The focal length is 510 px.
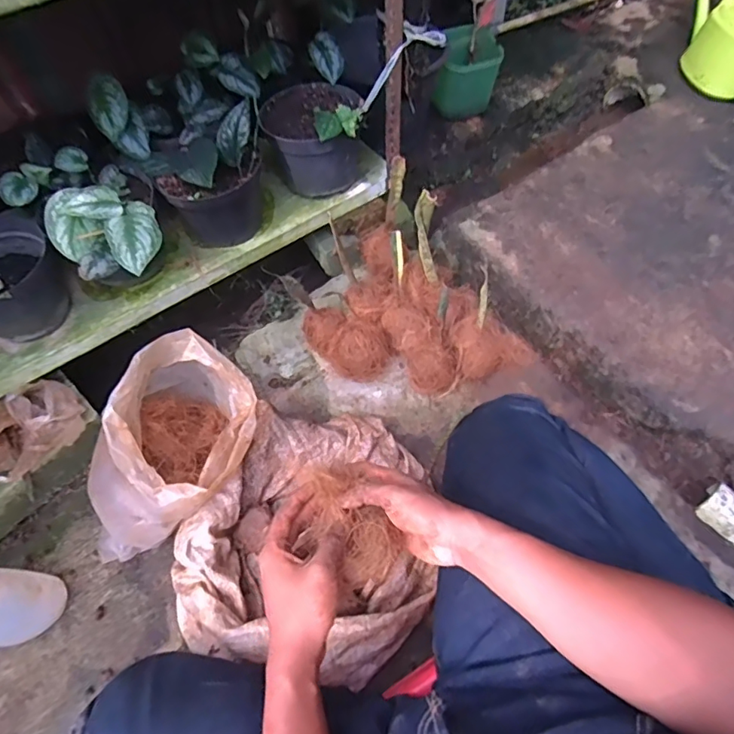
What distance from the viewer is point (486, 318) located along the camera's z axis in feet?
2.91

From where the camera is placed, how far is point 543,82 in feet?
4.55

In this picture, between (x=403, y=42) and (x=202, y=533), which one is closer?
(x=202, y=533)

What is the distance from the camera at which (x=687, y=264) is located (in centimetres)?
109.3

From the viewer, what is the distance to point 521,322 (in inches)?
42.49

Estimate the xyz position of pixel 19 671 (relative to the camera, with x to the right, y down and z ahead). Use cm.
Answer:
(-48.3, 42.4, 71.2)

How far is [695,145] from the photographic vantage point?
1197 mm

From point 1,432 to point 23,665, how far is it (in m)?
0.33

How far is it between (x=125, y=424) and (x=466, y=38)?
121.8 centimetres

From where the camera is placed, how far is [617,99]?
145.3 cm

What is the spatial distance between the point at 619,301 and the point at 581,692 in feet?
2.66

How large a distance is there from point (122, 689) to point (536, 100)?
1.53 m

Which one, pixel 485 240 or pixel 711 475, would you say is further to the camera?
pixel 485 240

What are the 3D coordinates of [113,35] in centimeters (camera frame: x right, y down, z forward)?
(-45.3, -59.2, 91.6)

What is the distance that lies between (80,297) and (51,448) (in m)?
0.25

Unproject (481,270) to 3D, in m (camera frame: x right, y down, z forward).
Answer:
(0.246, -0.207, 1.104)

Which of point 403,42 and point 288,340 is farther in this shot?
point 288,340

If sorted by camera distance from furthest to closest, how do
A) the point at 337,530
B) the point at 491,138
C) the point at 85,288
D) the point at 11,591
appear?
1. the point at 491,138
2. the point at 85,288
3. the point at 11,591
4. the point at 337,530

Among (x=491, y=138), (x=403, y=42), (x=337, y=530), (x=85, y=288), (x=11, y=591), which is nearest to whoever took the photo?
(x=337, y=530)

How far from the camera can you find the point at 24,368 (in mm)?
789

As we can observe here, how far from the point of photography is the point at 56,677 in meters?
0.70

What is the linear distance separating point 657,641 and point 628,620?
2.2cm

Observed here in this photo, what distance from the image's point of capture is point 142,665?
58.7 centimetres
